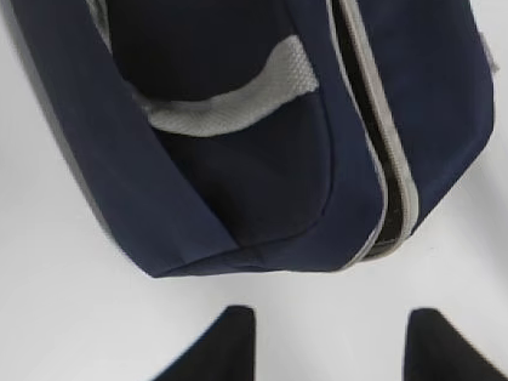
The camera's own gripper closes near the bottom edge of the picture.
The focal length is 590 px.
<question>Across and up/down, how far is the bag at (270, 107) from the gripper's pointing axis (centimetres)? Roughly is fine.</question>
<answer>2 centimetres to the left, then 4 centimetres up</answer>
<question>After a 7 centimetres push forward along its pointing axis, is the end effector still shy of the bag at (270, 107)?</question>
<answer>yes</answer>
